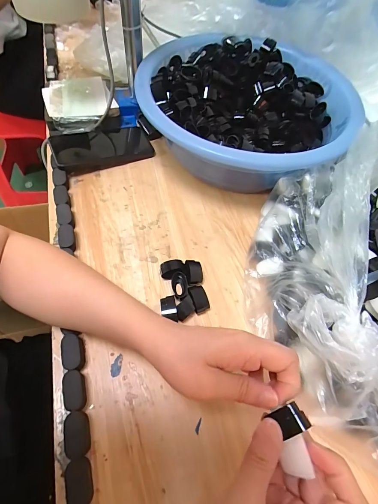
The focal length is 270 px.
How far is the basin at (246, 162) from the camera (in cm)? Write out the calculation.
Opposite edges: (134, 87), (365, 121)
Real size ≈ 40.5 cm
Size in pixels = √((365 - 134)² + (121 - 87)²) = 233 px
Distance = focal length · real size / size in pixels = 270 · 40.5 / 233 = 46.9 cm
